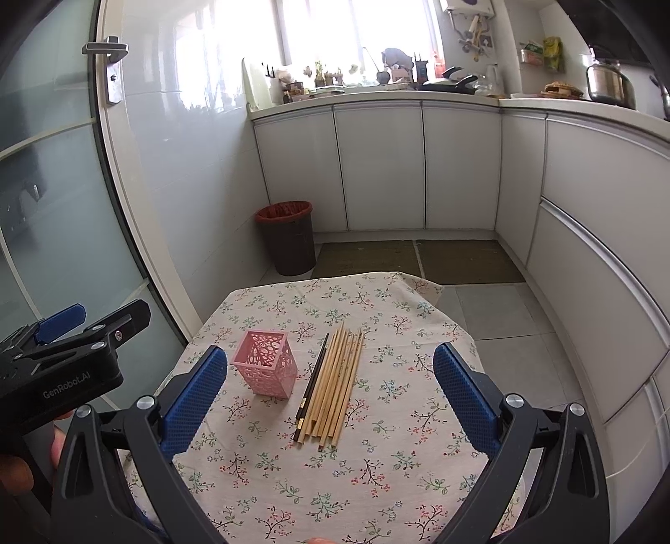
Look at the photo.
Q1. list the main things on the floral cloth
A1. pink basket, chopsticks

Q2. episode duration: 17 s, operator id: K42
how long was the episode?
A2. 17 s

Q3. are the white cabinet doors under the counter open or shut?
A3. The cabinet doors are shut.

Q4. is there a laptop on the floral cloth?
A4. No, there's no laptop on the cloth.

Q5. Which is the closer of the two, the point at (532, 165) or the chopsticks at (335, 385)?
A5. chopsticks at (335, 385)

Q6. What's the depth of the point at (419, 137) in this frame? I need it in centimeters. Leave out the unit.
A6. 99.4

